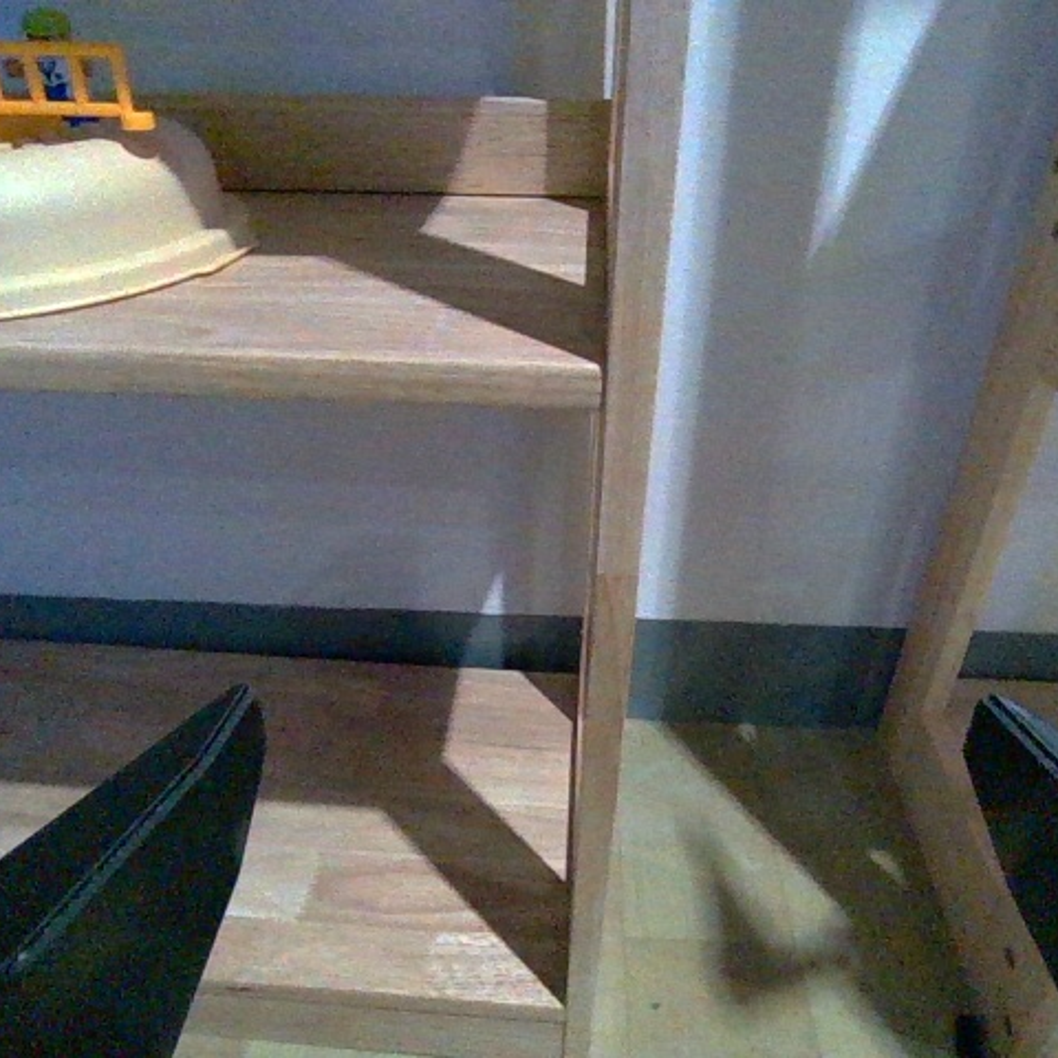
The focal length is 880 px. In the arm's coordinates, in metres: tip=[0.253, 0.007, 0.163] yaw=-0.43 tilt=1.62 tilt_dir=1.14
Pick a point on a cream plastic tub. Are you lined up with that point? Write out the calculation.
Cream plastic tub: at (5, 208)
Going straight down, the gripper lands: below the image
Error right in the image ≈ -0.204 m
Error up in the image ≈ 0.263 m
Image right, in the arm's axes = (cos(yaw), sin(yaw)) = (cos(-0.43), sin(-0.43)) = (0.909, -0.417)
Image up, in the arm's axes = (-sin(yaw), cos(yaw)) = (0.417, 0.909)
Move = error right * image right + error up * image up = -0.204 * (0.909, -0.417) + 0.263 * (0.417, 0.909) = (-0.076, 0.324) m
Target = tip + move = (0.253, 0.007) + (-0.076, 0.324) = (0.177, 0.331) m
Distance to move = sqrt((-0.076)^2 + 0.324^2) = 0.333 m
Lined up (within 0.02 m)? 0.333 >= 0.02, so no
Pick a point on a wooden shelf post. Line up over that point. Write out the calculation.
Wooden shelf post: at (611, 554)
Going straight down, the gripper lands: below the image
Error right in the image ≈ 0.024 m
Error up in the image ≈ 0.216 m
Image right, in the arm's axes = (cos(yaw), sin(yaw)) = (cos(-0.43), sin(-0.43)) = (0.909, -0.417)
Image up, in the arm's axes = (-sin(yaw), cos(yaw)) = (0.417, 0.909)
Move = error right * image right + error up * image up = 0.024 * (0.909, -0.417) + 0.216 * (0.417, 0.909) = (0.112, 0.186) m
Target = tip + move = (0.253, 0.007) + (0.112, 0.186) = (0.365, 0.193) m
Distance to move = sqrt(0.112^2 + 0.186^2) = 0.217 m
Lined up before the move (within 0.02 m)? 0.217 >= 0.02, so no
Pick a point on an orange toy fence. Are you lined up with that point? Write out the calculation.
Orange toy fence: at (36, 84)
Going straight down, the gripper lands: below the image
Error right in the image ≈ -0.227 m
Error up in the image ≈ 0.348 m
Image right, in the arm's axes = (cos(yaw), sin(yaw)) = (cos(-0.43), sin(-0.43)) = (0.909, -0.417)
Image up, in the arm's axes = (-sin(yaw), cos(yaw)) = (0.417, 0.909)
Move = error right * image right + error up * image up = -0.227 * (0.909, -0.417) + 0.348 * (0.417, 0.909) = (-0.061, 0.411) m
Target = tip + move = (0.253, 0.007) + (-0.061, 0.411) = (0.192, 0.418) m
Distance to move = sqrt((-0.061)^2 + 0.411^2) = 0.416 m
Lined up (within 0.02 m)? 0.416 >= 0.02, so no
